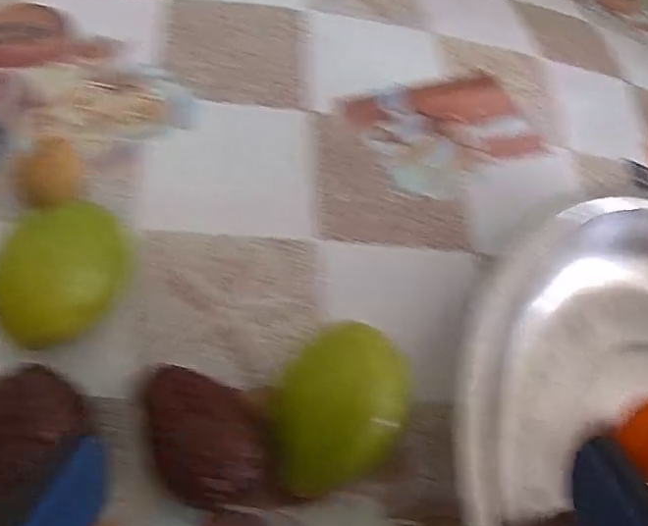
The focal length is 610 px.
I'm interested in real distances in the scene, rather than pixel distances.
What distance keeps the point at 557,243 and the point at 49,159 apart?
183 mm

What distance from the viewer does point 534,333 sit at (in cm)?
22.1

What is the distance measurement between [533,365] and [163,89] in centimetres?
18.1

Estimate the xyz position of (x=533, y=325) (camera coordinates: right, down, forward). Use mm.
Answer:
(80, 24, 221)

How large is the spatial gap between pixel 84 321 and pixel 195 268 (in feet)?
0.162

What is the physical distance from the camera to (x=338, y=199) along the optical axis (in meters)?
0.229

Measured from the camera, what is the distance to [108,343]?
0.181 m

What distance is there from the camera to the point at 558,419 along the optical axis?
0.209m

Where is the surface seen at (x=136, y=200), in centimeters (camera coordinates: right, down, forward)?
(-6.7, -2.2, 20.7)

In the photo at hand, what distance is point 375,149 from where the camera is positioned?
244 millimetres

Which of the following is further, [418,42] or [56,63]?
[418,42]

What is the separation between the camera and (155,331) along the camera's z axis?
18.7 centimetres

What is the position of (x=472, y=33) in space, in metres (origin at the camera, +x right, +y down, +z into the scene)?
(0.078, -0.121, 0.295)

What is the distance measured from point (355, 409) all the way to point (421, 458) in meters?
0.045

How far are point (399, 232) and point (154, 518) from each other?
0.446 ft

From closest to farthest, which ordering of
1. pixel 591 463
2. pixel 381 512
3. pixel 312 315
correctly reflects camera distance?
pixel 591 463
pixel 381 512
pixel 312 315

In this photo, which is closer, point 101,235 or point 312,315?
point 101,235

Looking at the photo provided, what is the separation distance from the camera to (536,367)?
0.216 meters

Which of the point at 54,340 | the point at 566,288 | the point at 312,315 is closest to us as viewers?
the point at 54,340

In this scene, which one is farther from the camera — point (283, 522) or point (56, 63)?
point (56, 63)

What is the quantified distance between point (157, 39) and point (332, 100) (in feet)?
0.265

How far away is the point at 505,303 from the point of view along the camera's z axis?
0.190m

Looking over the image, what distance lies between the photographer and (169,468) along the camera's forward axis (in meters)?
0.146
